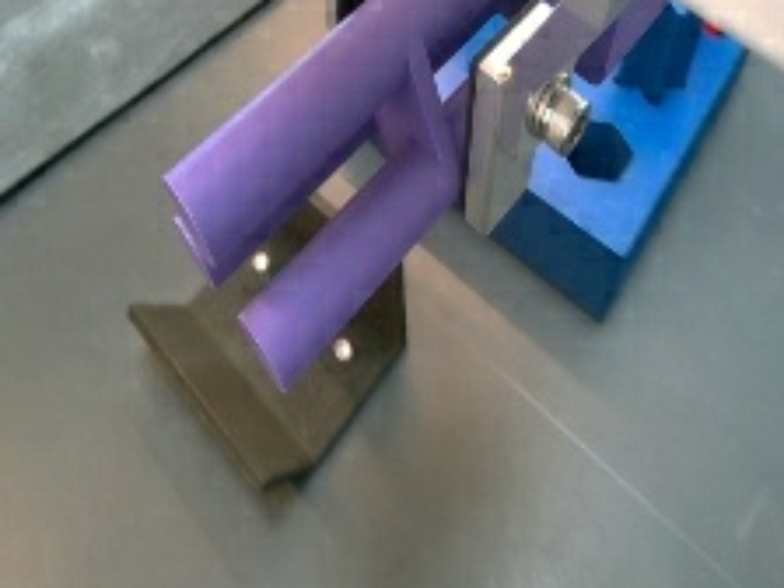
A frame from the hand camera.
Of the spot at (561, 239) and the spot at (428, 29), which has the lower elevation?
The spot at (561, 239)
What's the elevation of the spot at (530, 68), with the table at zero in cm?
About 21.9 centimeters
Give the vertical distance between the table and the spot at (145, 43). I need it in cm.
About 2.3 centimeters
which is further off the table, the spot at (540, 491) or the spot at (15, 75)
The spot at (15, 75)
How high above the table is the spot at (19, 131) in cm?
About 2.3 centimeters
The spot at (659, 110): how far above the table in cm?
About 4.9 centimeters
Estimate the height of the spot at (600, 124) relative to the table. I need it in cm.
About 4.8 centimeters
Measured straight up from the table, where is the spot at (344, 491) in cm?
About 0.0 centimeters
